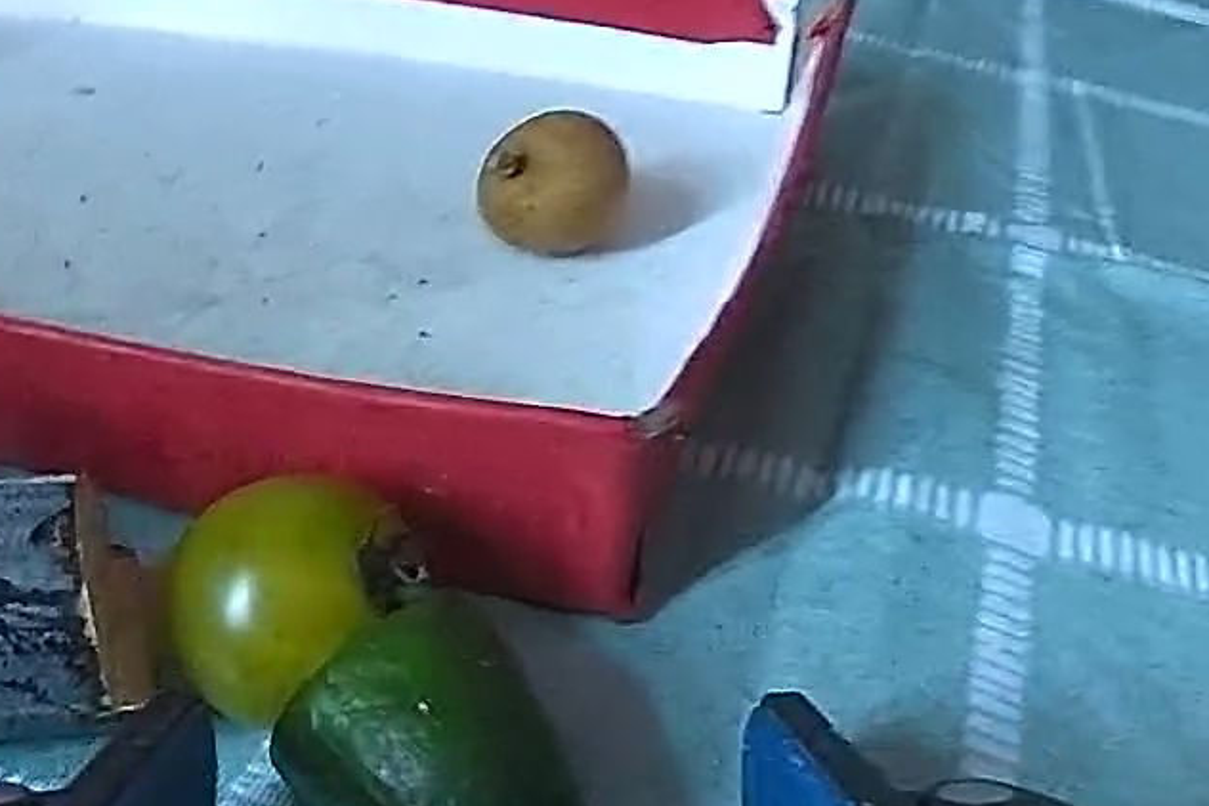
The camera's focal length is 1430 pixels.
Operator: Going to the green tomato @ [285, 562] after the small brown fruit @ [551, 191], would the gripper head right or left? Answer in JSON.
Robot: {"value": "left"}
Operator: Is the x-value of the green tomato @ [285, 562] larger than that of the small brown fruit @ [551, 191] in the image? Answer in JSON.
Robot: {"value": "no"}
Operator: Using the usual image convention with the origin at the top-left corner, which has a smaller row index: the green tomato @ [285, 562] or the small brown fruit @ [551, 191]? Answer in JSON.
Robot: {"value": "the small brown fruit"}
